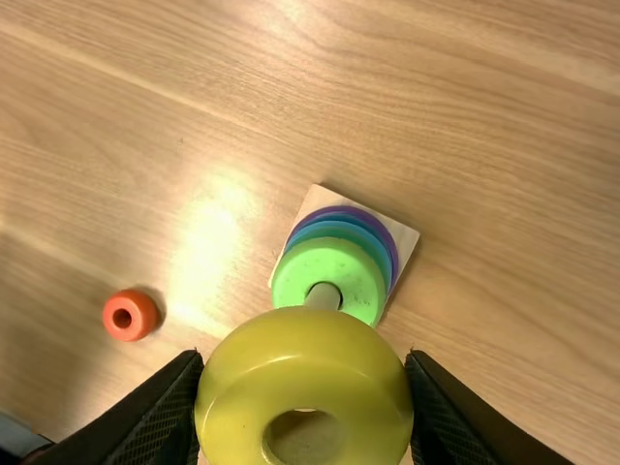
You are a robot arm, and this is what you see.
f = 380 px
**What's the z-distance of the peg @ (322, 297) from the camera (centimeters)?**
Around 15.9 centimeters.

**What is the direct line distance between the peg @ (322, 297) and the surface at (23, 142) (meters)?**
Somewhere around 0.319 meters.

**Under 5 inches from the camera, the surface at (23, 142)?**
no

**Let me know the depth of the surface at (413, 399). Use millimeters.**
About 88 millimeters from the camera.

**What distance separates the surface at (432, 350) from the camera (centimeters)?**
Depth: 28.4 centimeters.

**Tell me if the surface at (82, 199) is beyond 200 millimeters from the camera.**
yes

